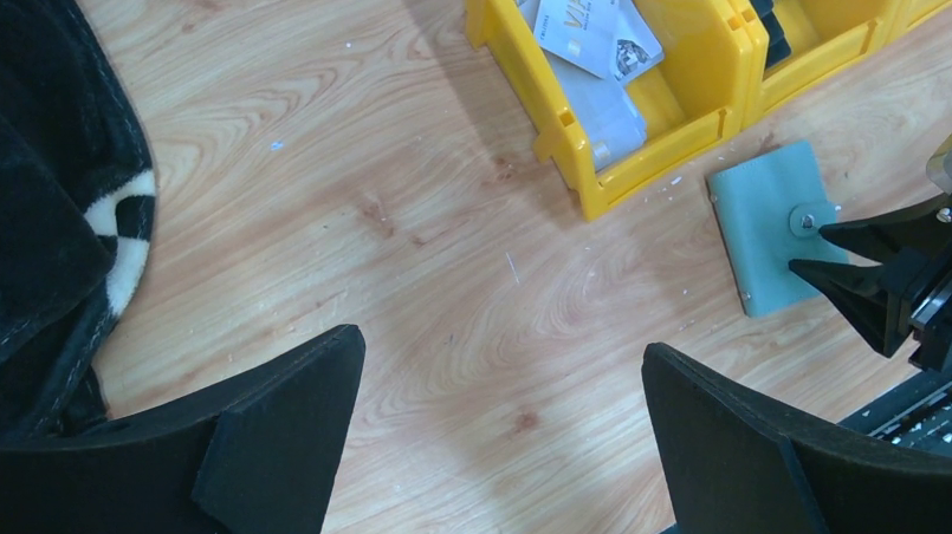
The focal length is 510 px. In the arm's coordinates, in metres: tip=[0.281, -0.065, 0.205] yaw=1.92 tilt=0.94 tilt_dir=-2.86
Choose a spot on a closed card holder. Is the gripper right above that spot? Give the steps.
Closed card holder: pixel (765, 235)
Going straight down, the gripper lands at: (470, 328)
Gap right in the image: about 0.200 m
Gap up in the image: about 0.066 m
Image right, in the arm's axes = (cos(yaw), sin(yaw)) = (cos(1.92), sin(1.92)) = (-0.342, 0.940)
Image up, in the arm's axes = (-sin(yaw), cos(yaw)) = (-0.940, -0.342)
Move = gap right * image right + gap up * image up = 0.200 * (-0.342, 0.940) + 0.066 * (-0.940, -0.342) = (-0.130, 0.165) m
Target = tip + move = (0.281, -0.065) + (-0.130, 0.165) = (0.151, 0.100) m
Length of the move = sqrt((-0.130)^2 + 0.165^2) = 0.210 m
Lined up (within 0.02 m)? 0.210 >= 0.02, so no
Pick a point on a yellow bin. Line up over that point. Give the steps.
Yellow bin: pixel (633, 163)
Going straight down, the gripper lands at: (470, 328)
Gap right in the image: about 0.096 m
Gap up in the image: about 0.102 m
Image right, in the arm's axes = (cos(yaw), sin(yaw)) = (cos(1.92), sin(1.92)) = (-0.342, 0.940)
Image up, in the arm's axes = (-sin(yaw), cos(yaw)) = (-0.940, -0.342)
Move = gap right * image right + gap up * image up = 0.096 * (-0.342, 0.940) + 0.102 * (-0.940, -0.342) = (-0.129, 0.055) m
Target = tip + move = (0.281, -0.065) + (-0.129, 0.055) = (0.152, -0.010) m
Length of the move = sqrt((-0.129)^2 + 0.055^2) = 0.140 m
Lined up to begin with (within 0.02 m)? 0.140 >= 0.02, so no
